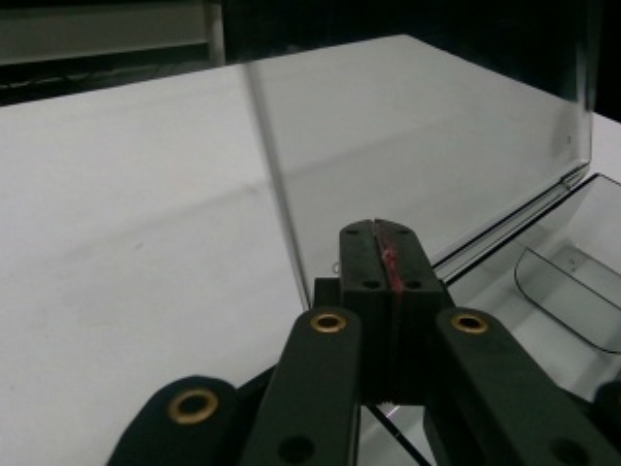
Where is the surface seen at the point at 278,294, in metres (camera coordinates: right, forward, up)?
(-0.014, 0.191, -0.027)

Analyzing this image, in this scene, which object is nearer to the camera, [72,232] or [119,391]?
[119,391]

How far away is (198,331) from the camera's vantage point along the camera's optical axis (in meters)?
0.174

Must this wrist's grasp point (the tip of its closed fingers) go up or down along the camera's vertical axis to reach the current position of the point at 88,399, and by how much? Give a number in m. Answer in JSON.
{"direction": "down", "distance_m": 0.050}

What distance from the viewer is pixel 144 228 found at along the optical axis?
21.7 cm

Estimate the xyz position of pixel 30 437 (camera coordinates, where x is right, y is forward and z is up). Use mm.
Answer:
(-90, 140, -66)

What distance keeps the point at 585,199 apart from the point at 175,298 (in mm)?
209

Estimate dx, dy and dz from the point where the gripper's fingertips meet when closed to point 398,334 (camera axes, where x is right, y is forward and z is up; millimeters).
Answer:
(1, -34, -12)

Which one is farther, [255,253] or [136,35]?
[136,35]

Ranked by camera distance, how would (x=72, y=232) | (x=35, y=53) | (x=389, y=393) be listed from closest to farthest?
(x=389, y=393) < (x=72, y=232) < (x=35, y=53)

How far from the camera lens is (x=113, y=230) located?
0.214 meters

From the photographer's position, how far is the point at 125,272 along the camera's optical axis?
19.4 cm

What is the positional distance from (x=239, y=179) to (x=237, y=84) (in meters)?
0.138

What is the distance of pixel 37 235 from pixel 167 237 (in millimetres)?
60

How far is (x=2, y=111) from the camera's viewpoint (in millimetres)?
291

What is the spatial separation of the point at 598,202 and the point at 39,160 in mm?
312

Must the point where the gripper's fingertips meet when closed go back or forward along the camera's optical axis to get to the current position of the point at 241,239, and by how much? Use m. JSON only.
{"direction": "forward", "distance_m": 0.102}

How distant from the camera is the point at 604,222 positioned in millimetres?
212

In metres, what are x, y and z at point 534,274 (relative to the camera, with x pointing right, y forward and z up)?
(0.115, 0.210, -0.021)

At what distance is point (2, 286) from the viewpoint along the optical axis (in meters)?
0.183

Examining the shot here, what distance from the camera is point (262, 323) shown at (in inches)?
7.04

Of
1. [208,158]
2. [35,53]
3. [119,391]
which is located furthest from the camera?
[35,53]

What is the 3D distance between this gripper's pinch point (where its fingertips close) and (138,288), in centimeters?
11.9

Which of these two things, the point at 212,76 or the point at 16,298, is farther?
the point at 212,76

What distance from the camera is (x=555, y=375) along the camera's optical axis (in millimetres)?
167

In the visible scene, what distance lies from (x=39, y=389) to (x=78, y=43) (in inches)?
62.51

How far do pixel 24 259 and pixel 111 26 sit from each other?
1.529 metres
